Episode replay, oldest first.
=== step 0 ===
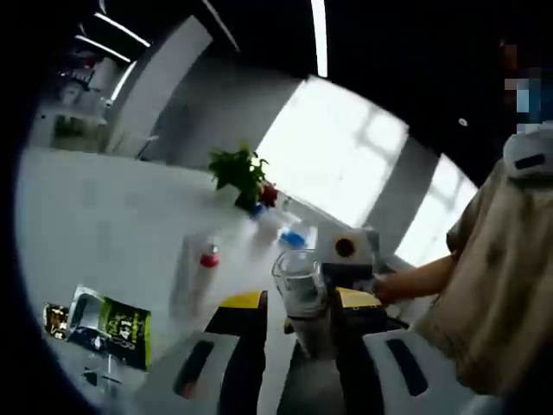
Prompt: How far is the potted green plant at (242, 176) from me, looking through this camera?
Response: 96.6 cm

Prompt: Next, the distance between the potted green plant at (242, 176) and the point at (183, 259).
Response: 81.2 cm

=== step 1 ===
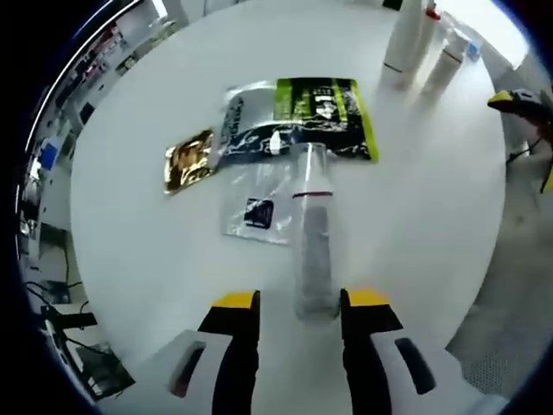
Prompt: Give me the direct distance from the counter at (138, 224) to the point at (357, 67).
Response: 34.3 cm

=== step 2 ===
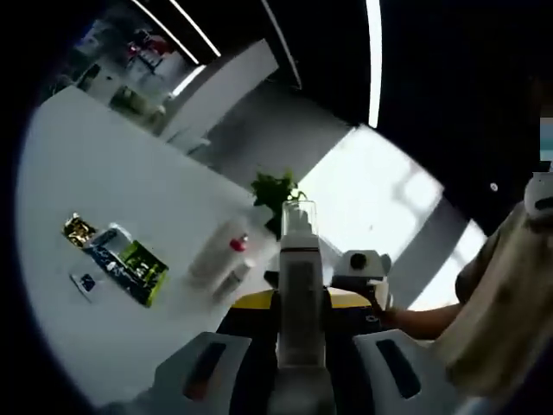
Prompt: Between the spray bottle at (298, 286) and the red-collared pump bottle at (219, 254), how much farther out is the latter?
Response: 23.3 cm

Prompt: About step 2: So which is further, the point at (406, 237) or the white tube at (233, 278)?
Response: The point at (406, 237)

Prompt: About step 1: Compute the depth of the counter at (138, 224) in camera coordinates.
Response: 15.1 cm

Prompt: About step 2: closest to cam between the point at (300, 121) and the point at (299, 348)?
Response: The point at (299, 348)

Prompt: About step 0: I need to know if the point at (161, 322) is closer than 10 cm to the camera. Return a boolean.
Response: False

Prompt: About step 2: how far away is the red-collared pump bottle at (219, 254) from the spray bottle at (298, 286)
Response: 28.0 cm

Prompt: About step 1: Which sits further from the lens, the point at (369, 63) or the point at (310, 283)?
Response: The point at (369, 63)

